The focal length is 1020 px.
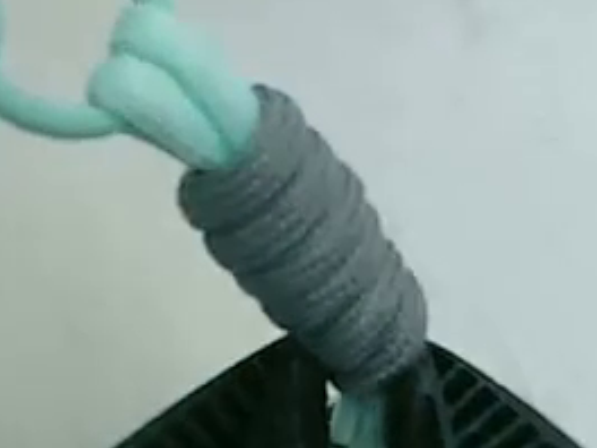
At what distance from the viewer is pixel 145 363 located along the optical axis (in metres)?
0.29

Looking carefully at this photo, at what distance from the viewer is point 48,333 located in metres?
0.30

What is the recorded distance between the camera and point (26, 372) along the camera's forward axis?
295mm

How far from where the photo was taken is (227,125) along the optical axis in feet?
0.32

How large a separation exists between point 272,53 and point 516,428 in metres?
0.23

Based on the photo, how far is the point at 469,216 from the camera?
0.953 feet

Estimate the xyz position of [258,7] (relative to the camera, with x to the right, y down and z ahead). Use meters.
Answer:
(-0.013, -0.072, 0.339)

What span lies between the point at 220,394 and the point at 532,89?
0.21 meters

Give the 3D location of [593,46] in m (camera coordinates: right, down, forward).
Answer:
(0.091, -0.055, 0.308)

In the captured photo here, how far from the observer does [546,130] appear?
29.8 cm

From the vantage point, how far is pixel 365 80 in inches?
12.53

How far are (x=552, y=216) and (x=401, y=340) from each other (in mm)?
171

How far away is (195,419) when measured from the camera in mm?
118

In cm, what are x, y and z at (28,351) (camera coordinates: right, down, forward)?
(-7.5, 3.6, 29.7)

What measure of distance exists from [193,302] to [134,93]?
0.20 metres

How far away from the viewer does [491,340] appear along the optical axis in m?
0.27
